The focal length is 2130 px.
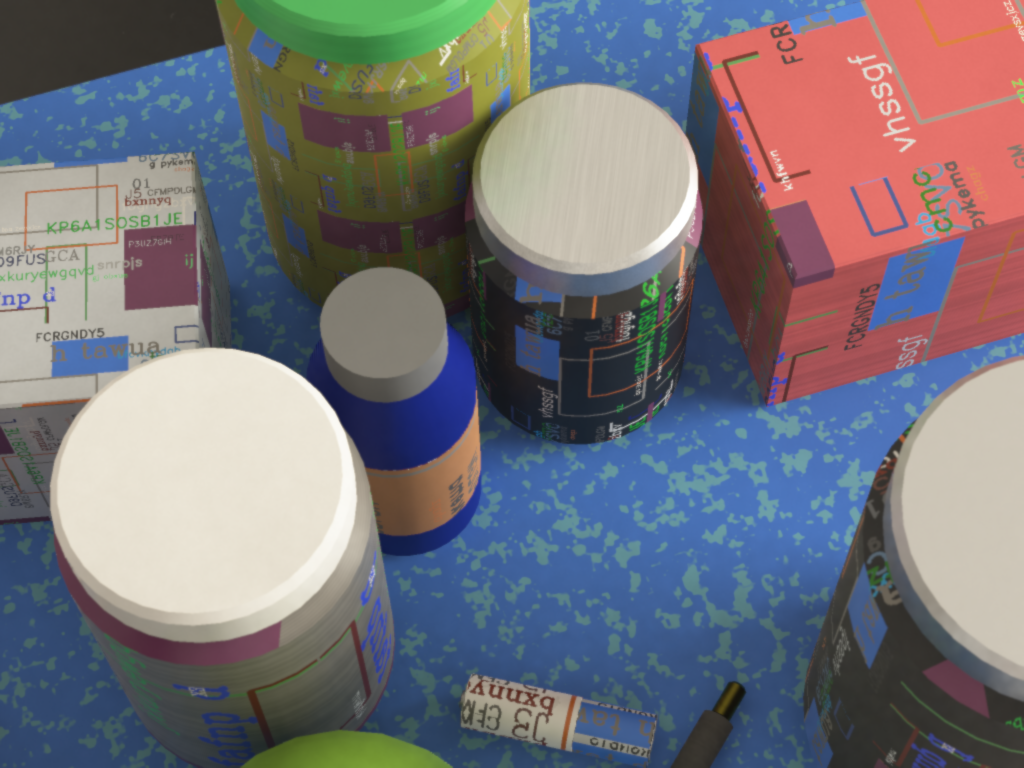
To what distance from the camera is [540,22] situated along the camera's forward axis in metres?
0.663

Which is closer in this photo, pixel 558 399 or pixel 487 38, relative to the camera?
pixel 487 38

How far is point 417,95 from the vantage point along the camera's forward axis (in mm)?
507

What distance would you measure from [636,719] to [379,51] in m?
0.184

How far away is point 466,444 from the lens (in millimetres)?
544

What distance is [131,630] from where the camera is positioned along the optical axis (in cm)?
47.1

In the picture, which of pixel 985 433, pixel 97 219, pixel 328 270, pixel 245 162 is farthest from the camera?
pixel 245 162

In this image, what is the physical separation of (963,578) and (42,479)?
0.835ft

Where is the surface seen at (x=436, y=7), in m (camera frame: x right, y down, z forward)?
(-0.017, -0.087, 0.489)

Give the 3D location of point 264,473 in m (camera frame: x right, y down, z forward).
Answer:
(-0.055, 0.020, 0.469)

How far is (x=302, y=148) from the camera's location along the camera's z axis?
53.3 cm

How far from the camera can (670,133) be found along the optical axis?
20.68 inches

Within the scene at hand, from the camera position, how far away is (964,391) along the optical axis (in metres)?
0.449

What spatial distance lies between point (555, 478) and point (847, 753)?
0.121 meters

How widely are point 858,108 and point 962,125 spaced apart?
0.089 feet

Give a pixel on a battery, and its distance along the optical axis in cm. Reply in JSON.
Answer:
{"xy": [558, 720], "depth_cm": 54.8}

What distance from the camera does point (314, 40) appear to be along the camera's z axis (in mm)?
492

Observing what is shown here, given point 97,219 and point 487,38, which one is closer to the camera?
point 487,38
